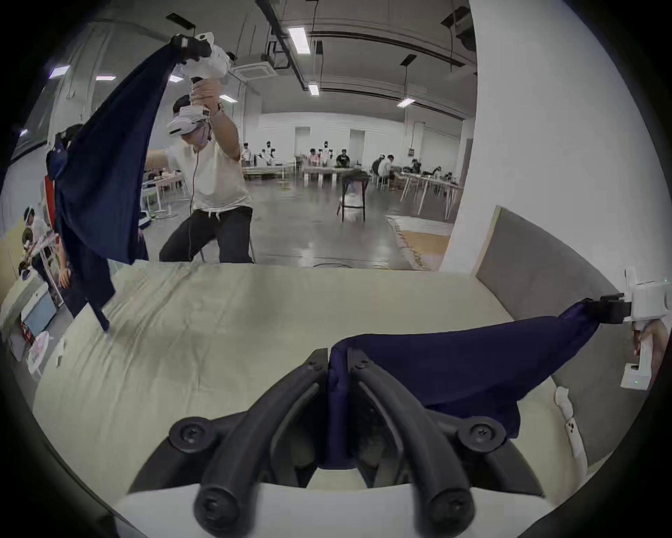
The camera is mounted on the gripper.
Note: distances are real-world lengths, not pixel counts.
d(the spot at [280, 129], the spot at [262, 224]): 5.81 m
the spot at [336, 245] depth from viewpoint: 2.28 m
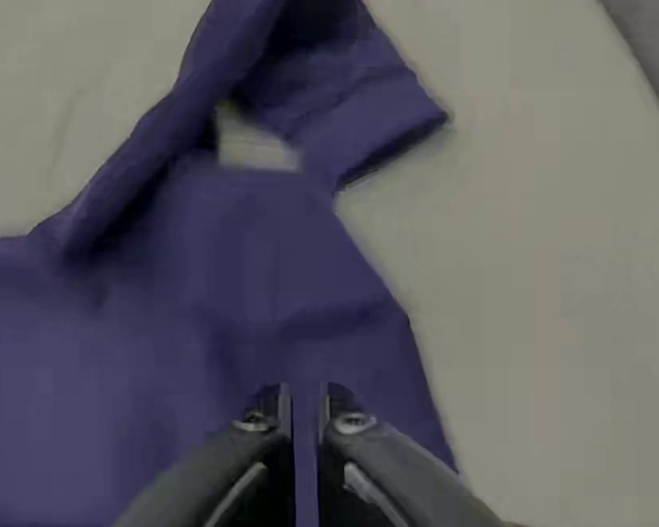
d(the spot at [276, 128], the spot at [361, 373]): 0.16 m
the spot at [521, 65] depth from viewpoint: 0.31 m
